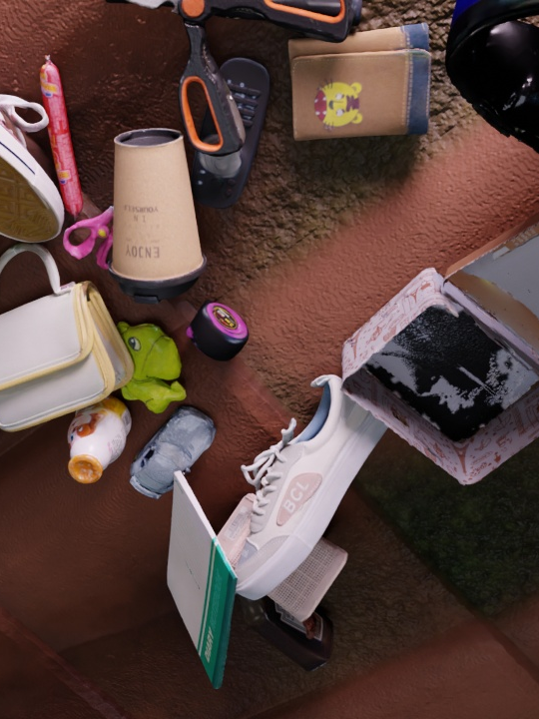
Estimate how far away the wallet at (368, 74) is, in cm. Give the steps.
Edges: (290, 79), (430, 79)
Physical size across the line of sight: about 11.7 cm
Size in the image = 430 - 290 = 140 px
Focal length: about 920 px
Depth = focal length * physical size / size in the image = 920 * 11.7 / 140 = 76.9 cm
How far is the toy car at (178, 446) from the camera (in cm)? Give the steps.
Edges: (205, 414), (136, 491)
Physical size across the line of sight: about 11.3 cm
Size in the image = sqrt((205 - 136)^2 + (491 - 414)^2) = 103 px
Depth = focal length * physical size / size in the image = 920 * 11.3 / 103 = 100.9 cm
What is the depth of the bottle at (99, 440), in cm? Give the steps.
Edges: (110, 397), (81, 483)
Physical size across the line of sight: about 9.6 cm
Size in the image = sqrt((110 - 81)^2 + (483 - 397)^2) = 91 px
Depth = focal length * physical size / size in the image = 920 * 9.6 / 91 = 97.1 cm
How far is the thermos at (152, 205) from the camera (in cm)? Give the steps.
Edges: (157, 128), (157, 302)
Physical size across the line of sight: about 15.8 cm
Size in the image = 302 - 128 = 174 px
Depth = focal length * physical size / size in the image = 920 * 15.8 / 174 = 83.5 cm
